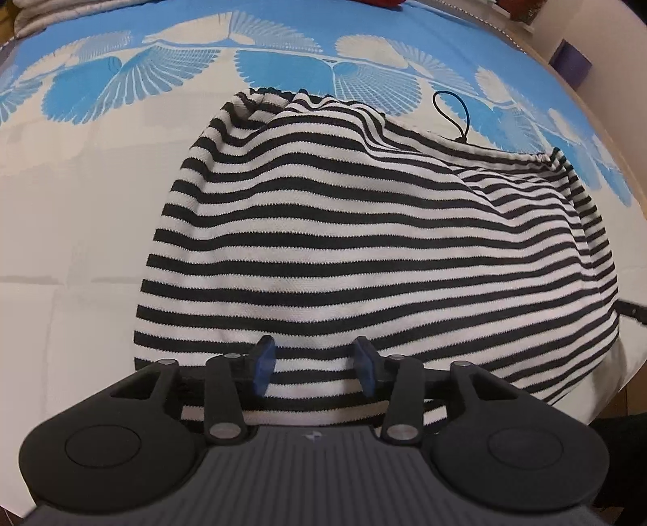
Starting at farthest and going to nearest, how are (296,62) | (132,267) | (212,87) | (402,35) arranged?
1. (402,35)
2. (296,62)
3. (212,87)
4. (132,267)

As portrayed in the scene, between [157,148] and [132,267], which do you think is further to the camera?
[157,148]

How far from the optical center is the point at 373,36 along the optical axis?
1.485 feet

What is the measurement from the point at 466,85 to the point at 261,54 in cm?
37.8

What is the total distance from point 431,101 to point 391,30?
0.979ft

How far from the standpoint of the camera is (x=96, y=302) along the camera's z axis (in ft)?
0.56

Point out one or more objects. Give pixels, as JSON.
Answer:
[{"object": "black-and-white striped garment", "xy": [364, 242]}]

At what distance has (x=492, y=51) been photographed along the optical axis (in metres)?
0.66

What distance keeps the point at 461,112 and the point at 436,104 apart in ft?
0.16

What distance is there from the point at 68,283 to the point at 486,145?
499 mm

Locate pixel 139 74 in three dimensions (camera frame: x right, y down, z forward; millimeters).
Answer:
(-230, -248, 276)

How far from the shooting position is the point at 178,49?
1.024ft

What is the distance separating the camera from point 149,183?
218mm

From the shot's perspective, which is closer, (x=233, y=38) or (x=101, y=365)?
(x=101, y=365)

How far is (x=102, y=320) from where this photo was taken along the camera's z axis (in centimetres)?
16.8

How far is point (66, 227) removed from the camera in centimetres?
18.5

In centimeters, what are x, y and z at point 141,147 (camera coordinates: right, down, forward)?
(-16.6, -11.3, 23.1)

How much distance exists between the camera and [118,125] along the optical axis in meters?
0.24
